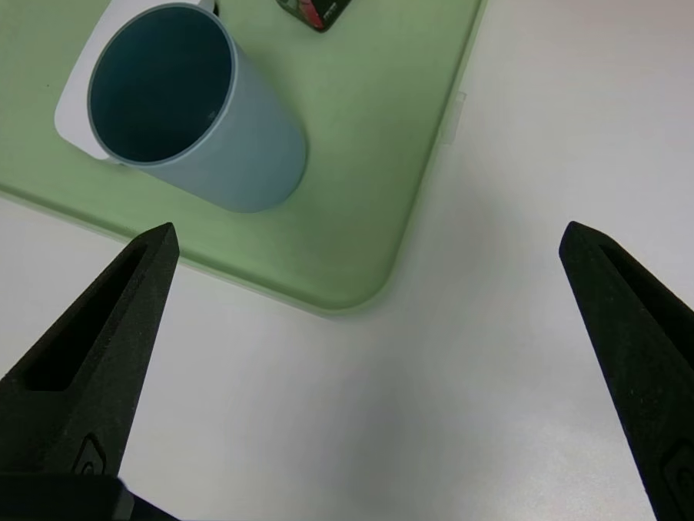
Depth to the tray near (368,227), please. The camera is 28.0 centimetres from the tray near (368,227).
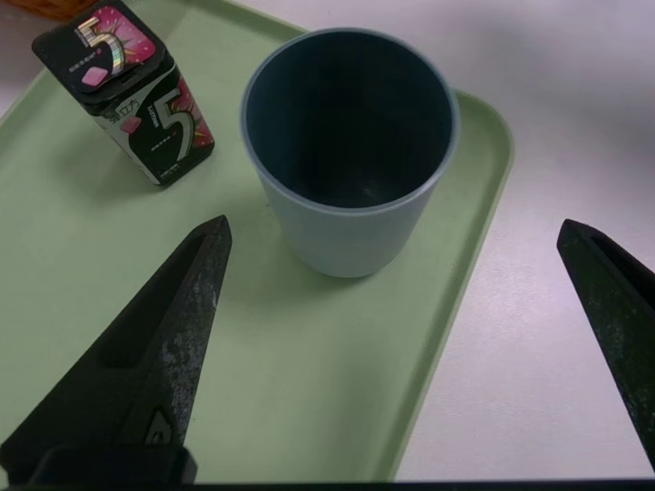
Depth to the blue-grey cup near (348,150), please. The camera is 21.9 centimetres from the blue-grey cup near (348,150).
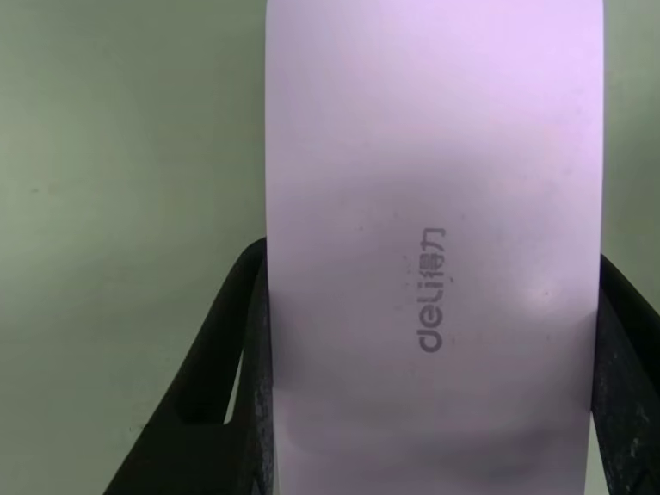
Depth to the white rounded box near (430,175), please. The camera is 10.5 centimetres from the white rounded box near (430,175).
